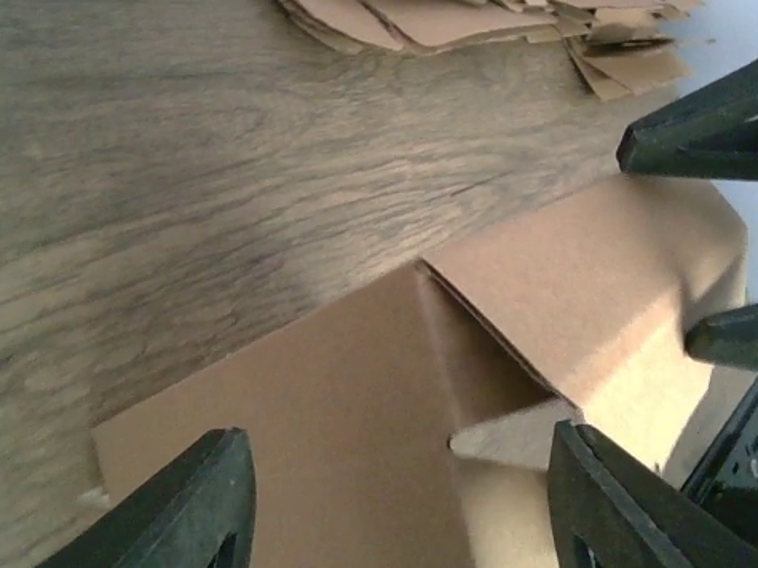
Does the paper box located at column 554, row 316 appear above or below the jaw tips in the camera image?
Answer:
Above
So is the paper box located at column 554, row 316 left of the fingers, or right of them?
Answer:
Right
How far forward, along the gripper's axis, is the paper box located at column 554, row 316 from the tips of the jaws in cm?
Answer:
1.8 cm
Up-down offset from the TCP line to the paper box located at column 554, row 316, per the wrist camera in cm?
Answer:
Up: 1.5 cm
